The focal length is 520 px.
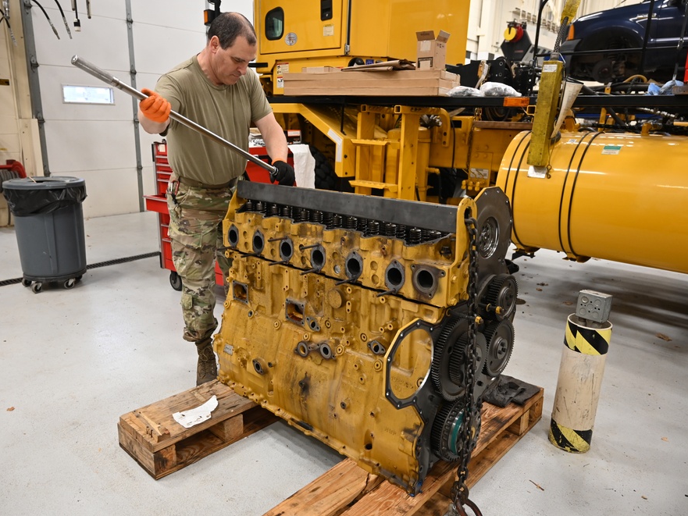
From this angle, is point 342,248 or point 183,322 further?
point 183,322

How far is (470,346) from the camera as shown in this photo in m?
1.82

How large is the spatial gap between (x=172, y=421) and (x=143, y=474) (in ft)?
0.81

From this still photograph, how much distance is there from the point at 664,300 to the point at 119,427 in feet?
15.1

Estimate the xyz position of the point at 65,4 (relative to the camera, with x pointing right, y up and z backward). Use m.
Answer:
(-3.74, 3.41, -6.88)

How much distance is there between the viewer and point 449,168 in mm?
5388

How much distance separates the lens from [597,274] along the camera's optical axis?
5.50 meters

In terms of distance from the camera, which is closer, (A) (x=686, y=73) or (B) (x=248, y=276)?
(B) (x=248, y=276)

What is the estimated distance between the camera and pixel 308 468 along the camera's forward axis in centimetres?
231

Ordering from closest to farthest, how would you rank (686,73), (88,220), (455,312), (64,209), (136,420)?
(455,312) → (136,420) → (686,73) → (64,209) → (88,220)

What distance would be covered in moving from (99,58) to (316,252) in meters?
6.93

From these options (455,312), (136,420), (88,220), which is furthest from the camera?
(88,220)

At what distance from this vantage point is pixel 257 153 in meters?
4.06

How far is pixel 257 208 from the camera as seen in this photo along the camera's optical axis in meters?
2.48

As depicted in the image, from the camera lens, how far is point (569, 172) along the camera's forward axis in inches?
139

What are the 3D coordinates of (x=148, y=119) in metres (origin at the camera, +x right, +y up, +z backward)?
(-0.83, 0.59, -2.19)

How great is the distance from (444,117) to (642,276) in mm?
2729

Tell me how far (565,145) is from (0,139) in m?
6.77

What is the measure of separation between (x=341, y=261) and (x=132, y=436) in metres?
1.22

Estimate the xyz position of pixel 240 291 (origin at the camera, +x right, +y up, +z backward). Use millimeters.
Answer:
(-502, -163, -2519)

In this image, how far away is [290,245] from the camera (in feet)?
7.26

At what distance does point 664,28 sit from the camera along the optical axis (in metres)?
6.26

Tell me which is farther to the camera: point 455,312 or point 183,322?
point 183,322
